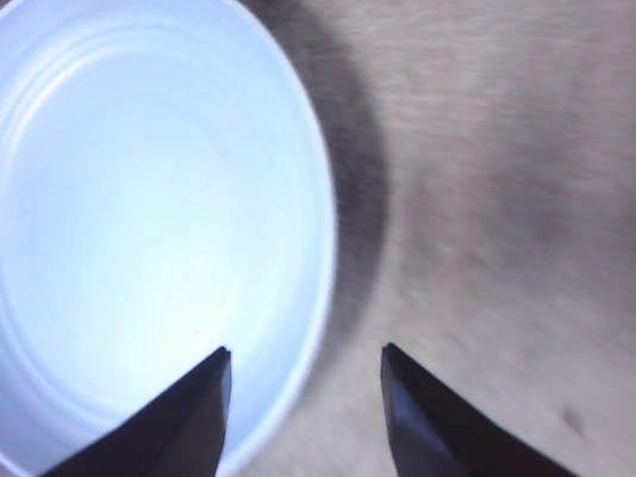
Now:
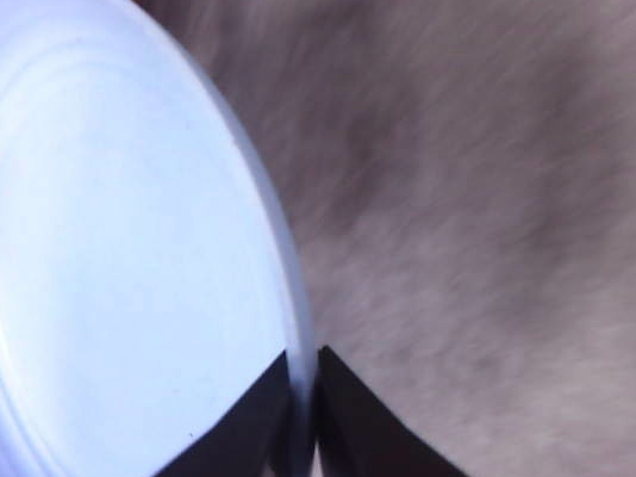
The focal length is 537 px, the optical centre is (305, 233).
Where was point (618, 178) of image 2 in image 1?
[467, 273]
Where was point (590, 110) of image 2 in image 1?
[439, 196]
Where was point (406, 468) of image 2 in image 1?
on the gripper
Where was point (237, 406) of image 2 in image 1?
on the gripper
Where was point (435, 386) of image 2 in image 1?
out of view
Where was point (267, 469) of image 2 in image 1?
on the gripper
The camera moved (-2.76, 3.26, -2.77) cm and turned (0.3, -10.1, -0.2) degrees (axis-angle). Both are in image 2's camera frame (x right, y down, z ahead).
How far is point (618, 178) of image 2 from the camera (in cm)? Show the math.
In image 1: (467, 273)
Lens distortion: small
Without the rotation = (467, 273) rotated by (-0.3, 10.1, 0.2) degrees = (577, 280)
Parallax in y = 280 - 178 = 102 px
Pixels from centre = 280 - 233 = 47 px
Depth = (focal length × move down - pixels from centre × move ahead) / parallax = (537 × 3.26 - 47 × (-2.77)) / 102 = (1750.62 - (-130.19)) / 102 = 1880.81 / 102 = 18.4 cm
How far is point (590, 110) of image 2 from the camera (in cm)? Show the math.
In image 1: (439, 196)
Lens distortion: small
Without the rotation = (439, 196) rotated by (-0.3, 10.1, 0.2) degrees = (545, 197)
Parallax in y = 197 - 110 = 87 px
Pixels from centre = 197 - 233 = -36 px
Depth = (focal length × move down - pixels from centre × move ahead) / parallax = (537 × 3.26 - (-36) × (-2.77)) / 87 = (1750.62 - 99.72) / 87 = 1650.9 / 87 = 19.0 cm
